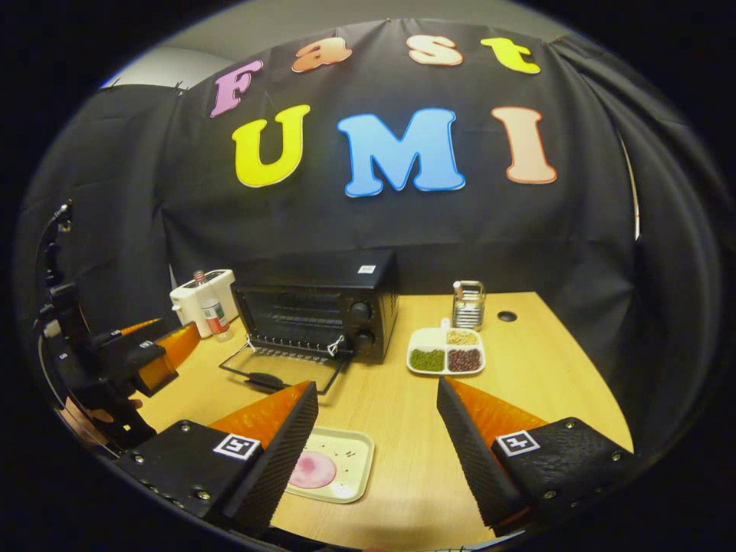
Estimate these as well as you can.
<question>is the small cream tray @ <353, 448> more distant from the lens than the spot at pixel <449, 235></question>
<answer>No</answer>
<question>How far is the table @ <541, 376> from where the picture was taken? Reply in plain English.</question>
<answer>It's 329 millimeters away.</answer>
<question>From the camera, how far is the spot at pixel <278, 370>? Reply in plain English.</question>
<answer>430 millimeters.</answer>
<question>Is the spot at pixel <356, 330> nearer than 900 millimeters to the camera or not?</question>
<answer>Yes</answer>
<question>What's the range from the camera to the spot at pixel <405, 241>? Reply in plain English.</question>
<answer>The camera is 667 millimeters from the spot at pixel <405, 241>.</answer>
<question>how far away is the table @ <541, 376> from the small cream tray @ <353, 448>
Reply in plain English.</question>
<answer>Estimated: 351 millimeters.</answer>
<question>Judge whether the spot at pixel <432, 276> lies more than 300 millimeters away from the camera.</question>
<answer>Yes</answer>
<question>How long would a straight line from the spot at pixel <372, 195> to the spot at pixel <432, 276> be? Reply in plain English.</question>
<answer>That's roughly 308 millimeters.</answer>
